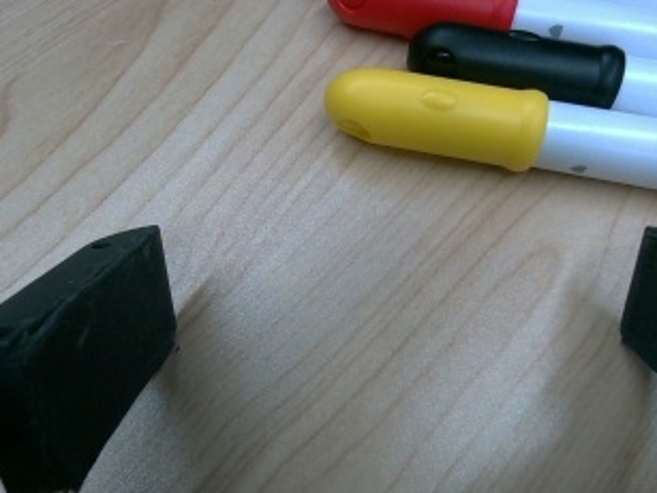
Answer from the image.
### Actual length of the yellow marker located at (x=435, y=116), please.
about 0.05 m

### how wide is the yellow marker located at (x=435, y=116), more than 0.035 m? True or false?
false

### depth of the yellow marker located at (x=435, y=116)
about 0.10 m

